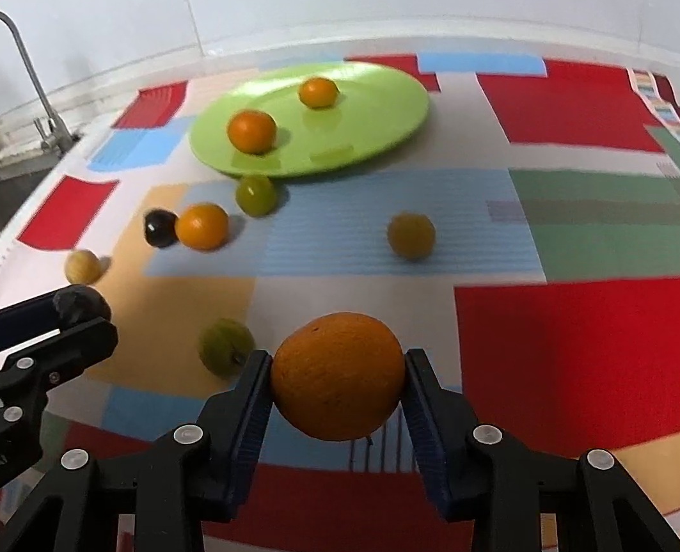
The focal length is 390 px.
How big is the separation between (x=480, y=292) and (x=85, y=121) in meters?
0.600

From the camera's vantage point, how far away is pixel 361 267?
0.729ft

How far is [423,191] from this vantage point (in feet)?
0.850

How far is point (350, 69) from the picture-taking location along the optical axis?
14.90 inches

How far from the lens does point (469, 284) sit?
0.205m

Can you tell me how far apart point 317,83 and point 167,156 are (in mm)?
160

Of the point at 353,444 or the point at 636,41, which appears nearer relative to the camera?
the point at 353,444

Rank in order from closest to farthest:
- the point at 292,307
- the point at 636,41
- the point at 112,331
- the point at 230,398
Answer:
1. the point at 230,398
2. the point at 112,331
3. the point at 292,307
4. the point at 636,41

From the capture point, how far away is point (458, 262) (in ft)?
0.709

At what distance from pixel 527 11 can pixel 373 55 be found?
0.199 m

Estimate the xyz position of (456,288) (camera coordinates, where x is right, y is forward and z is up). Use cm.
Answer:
(6.2, 20.5, -0.7)

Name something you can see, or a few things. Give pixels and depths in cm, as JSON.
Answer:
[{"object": "orange", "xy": [338, 375], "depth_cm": 9.7}]

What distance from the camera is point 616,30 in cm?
33.1

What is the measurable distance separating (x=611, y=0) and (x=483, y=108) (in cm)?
26.3

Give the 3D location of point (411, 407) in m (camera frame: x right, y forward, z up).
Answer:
(0.018, 0.097, -0.034)

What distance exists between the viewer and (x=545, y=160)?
0.887 feet

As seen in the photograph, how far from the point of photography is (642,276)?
189 mm

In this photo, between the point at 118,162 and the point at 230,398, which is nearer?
the point at 230,398
